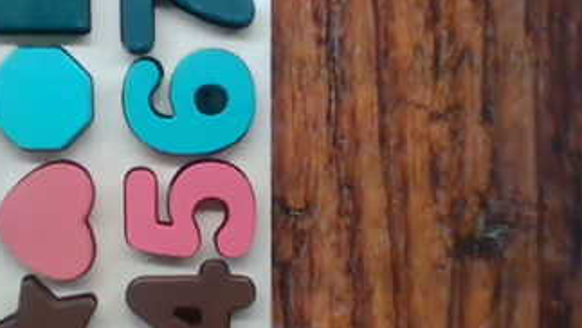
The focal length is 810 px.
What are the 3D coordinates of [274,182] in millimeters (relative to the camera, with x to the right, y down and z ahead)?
(-6, 7, 306)

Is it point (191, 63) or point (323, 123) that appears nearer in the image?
point (191, 63)

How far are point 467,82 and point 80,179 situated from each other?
14.6 centimetres

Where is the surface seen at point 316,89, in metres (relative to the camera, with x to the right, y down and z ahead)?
(0.009, -0.028, 0.307)

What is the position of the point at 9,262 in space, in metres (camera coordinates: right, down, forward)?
(-0.102, 0.035, 0.286)

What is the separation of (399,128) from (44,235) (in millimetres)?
136

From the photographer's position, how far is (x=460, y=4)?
0.311 meters

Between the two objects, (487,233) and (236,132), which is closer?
(236,132)

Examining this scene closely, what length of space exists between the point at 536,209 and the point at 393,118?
0.064m

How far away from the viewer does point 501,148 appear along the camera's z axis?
0.314 m

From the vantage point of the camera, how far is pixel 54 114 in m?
0.279

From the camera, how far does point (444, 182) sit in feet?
1.024

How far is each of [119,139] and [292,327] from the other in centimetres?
9.6

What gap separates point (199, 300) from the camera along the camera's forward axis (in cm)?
28.8

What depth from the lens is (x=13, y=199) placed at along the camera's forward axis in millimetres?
280

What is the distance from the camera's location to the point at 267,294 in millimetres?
297

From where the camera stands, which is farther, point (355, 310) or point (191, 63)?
point (355, 310)

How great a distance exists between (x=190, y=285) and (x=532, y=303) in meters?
0.131

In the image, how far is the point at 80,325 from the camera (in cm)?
28.5

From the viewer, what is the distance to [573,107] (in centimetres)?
31.7

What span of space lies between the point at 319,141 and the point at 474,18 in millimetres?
72
